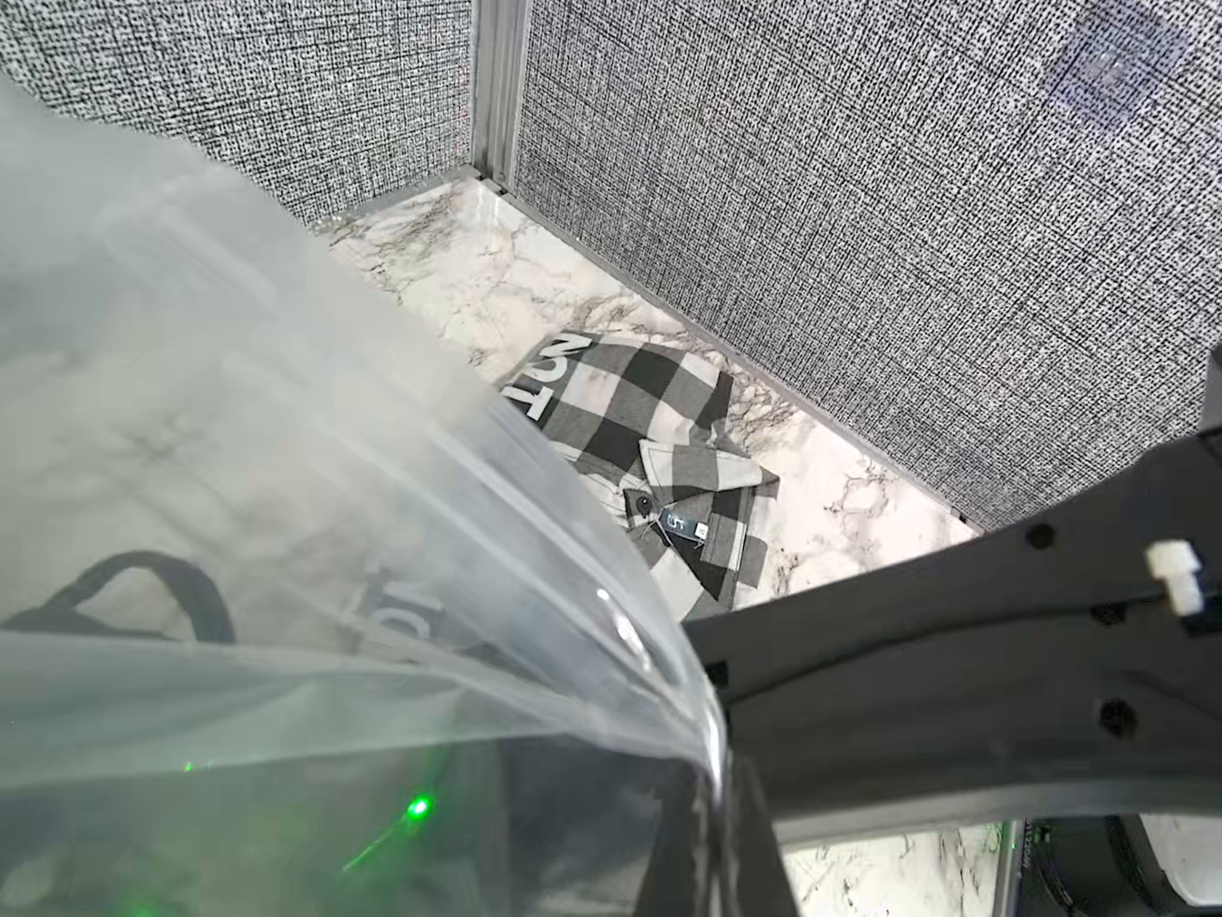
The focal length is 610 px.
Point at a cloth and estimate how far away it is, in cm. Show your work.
Location: (626, 400)
Opposite edges: (575, 332), (761, 570)
Apparent span = √((761 - 575)² + (570 - 332)²) = 302 px
Real span ≈ 24.2 cm
Distance from the camera = focal length × real span / apparent span = 610 × 24.2 / 302 = 48.9 cm
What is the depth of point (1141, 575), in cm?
9.7
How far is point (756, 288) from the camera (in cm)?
64.1
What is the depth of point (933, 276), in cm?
55.5
